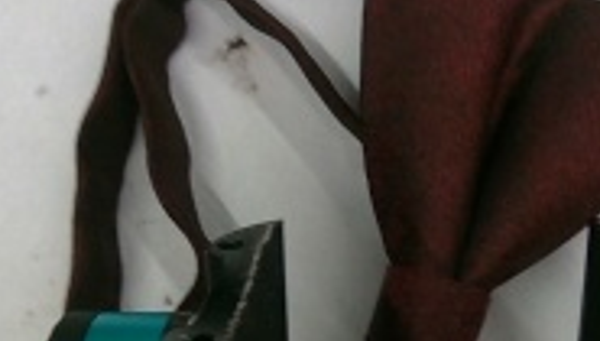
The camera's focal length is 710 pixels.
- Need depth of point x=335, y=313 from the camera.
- About 12.8 cm
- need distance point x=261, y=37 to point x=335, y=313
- About 5.8 cm
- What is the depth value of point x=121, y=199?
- About 14.6 cm
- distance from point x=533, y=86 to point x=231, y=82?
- About 6.7 cm
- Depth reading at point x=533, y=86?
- About 9.6 cm
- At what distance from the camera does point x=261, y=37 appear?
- About 14.6 cm
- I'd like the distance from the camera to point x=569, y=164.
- About 9.3 cm
